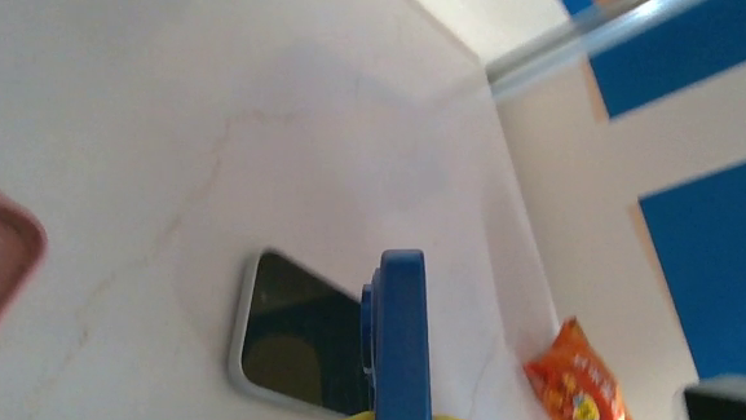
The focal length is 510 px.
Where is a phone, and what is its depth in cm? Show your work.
Location: (295, 357)
Opposite edges: (295, 407), (319, 277)
Apparent size = sqrt((319 - 295)**2 + (407 - 277)**2) = 132 px
Real size ~ 7.0 cm
Distance from the camera = focal length * real size / apparent size = 510 * 7.0 / 132 = 27.0 cm
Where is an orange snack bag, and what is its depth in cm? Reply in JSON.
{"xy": [573, 383], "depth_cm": 47.8}
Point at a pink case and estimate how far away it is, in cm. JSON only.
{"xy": [13, 233], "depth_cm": 16.9}
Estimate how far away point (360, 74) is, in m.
0.410
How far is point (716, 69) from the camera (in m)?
0.601
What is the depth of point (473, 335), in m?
0.429
